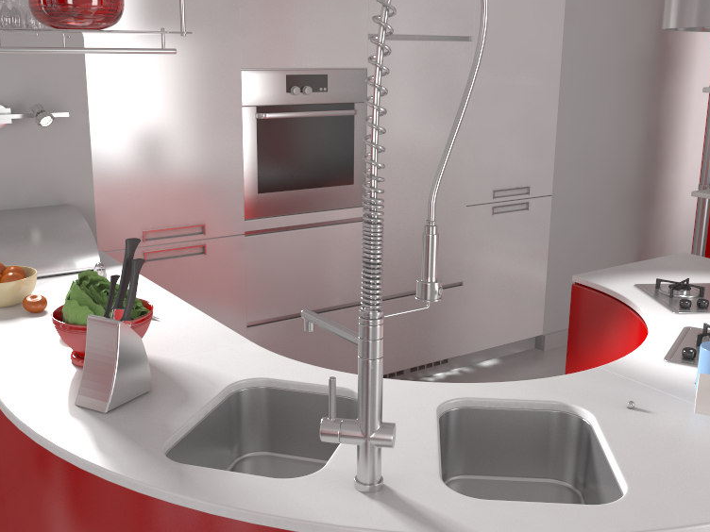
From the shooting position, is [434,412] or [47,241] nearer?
[434,412]

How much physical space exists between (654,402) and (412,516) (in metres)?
0.71

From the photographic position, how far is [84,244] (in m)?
2.74

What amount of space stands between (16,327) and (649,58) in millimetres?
3710

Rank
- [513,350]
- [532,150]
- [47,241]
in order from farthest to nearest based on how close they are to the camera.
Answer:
[513,350]
[532,150]
[47,241]

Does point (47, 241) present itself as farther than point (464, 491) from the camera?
Yes

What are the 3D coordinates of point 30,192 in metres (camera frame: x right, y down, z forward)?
(-1.12, -0.25, 2.88)

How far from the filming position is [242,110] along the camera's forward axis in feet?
10.7

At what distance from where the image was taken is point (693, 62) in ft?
15.9

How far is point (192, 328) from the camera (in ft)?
7.19

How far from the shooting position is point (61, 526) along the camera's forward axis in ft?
5.20

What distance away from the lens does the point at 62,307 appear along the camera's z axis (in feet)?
6.50

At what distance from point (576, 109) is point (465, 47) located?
841 millimetres

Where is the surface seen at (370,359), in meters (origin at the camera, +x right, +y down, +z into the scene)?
(0.02, 0.15, 1.33)

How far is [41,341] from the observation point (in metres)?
2.08

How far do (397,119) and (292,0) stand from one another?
724 mm

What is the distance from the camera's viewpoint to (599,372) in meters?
1.92

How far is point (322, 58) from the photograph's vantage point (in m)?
3.42

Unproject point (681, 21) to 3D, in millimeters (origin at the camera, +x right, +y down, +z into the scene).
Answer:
(782, -587, 2004)

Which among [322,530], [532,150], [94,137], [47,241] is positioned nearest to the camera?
[322,530]

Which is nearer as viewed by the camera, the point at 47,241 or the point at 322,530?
the point at 322,530

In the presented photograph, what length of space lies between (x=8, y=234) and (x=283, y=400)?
1.29m

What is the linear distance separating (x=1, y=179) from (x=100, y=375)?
140 centimetres
